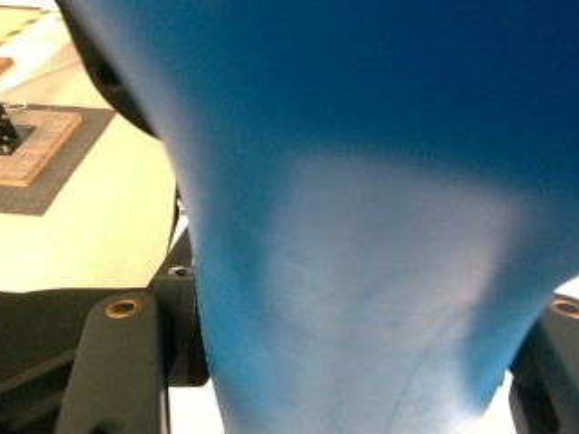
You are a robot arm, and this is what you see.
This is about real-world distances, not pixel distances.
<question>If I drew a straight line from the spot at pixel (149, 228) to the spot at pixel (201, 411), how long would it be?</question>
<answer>97.6 cm.</answer>
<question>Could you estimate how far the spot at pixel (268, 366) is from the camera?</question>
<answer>6.9 cm.</answer>
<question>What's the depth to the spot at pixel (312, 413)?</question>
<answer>7.5 cm.</answer>
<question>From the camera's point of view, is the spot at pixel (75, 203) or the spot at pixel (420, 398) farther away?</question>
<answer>The spot at pixel (75, 203).</answer>
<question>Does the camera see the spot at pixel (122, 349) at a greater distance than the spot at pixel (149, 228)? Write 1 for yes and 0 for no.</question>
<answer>0</answer>
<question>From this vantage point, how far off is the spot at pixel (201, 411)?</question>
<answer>17.4 cm.</answer>
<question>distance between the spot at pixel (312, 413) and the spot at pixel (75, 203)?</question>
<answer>125.0 cm.</answer>
